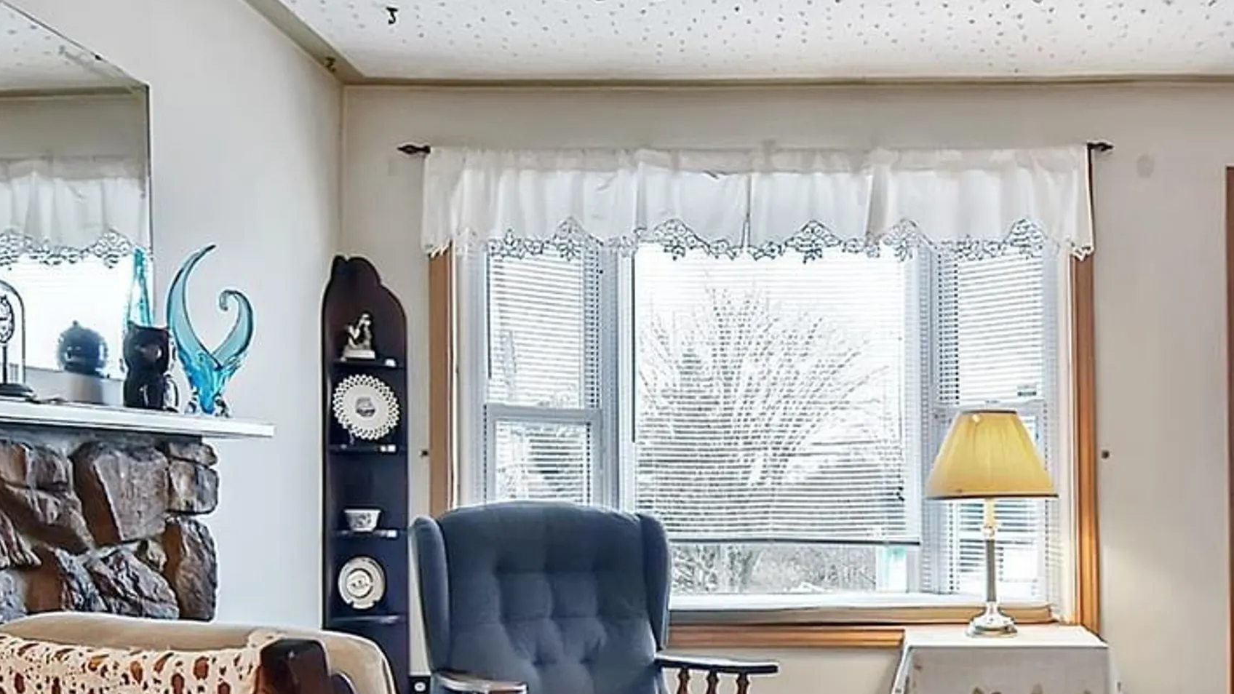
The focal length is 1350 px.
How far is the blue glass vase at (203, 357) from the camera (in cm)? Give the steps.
Edges: (181, 264), (226, 414)
Real span: about 36.7 cm
Span in the image = sqrt((226 - 181)^2 + (414 - 264)^2) = 157 px
Depth = focal length * real span / span in the image = 1350 * 36.7 / 157 = 315.6 cm
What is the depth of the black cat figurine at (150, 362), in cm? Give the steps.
Edges: (148, 325), (147, 409)
Real span: about 18.4 cm
Span in the image = sqrt((148 - 147)^2 + (409 - 325)^2) = 84 px
Depth = focal length * real span / span in the image = 1350 * 18.4 / 84 = 295.7 cm
